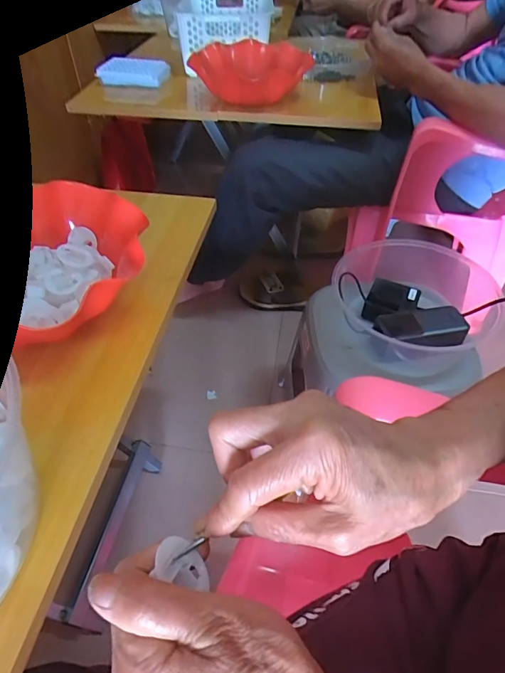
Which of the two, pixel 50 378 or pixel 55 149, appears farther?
pixel 55 149

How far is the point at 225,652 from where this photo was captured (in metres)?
0.16

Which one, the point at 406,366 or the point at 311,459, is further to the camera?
the point at 406,366

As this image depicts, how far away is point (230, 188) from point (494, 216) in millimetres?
567

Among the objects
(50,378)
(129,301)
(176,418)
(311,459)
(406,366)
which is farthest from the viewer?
(176,418)

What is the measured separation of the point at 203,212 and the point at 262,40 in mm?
533

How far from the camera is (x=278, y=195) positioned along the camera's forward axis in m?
0.79

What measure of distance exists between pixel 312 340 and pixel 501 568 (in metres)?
0.42

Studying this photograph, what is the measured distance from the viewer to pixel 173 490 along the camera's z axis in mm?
798

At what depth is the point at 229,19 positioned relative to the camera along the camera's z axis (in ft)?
2.93

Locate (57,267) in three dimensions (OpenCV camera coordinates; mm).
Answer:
(-186, -66, 394)

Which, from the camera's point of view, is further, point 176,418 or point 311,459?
point 176,418

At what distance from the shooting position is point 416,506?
0.618 feet

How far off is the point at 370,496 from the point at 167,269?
337 millimetres

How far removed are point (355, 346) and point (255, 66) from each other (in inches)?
24.17

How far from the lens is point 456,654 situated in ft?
0.78

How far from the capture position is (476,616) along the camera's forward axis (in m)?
0.25

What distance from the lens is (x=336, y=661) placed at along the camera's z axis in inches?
10.47

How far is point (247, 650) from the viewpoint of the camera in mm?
166

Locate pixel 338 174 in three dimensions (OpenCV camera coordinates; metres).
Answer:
(0.162, -0.306, 0.781)

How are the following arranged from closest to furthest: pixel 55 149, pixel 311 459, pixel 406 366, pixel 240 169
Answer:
pixel 311 459
pixel 406 366
pixel 240 169
pixel 55 149

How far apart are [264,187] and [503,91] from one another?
41.4cm

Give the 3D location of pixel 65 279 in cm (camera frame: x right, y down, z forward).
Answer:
(-17.8, -5.4, 39.2)
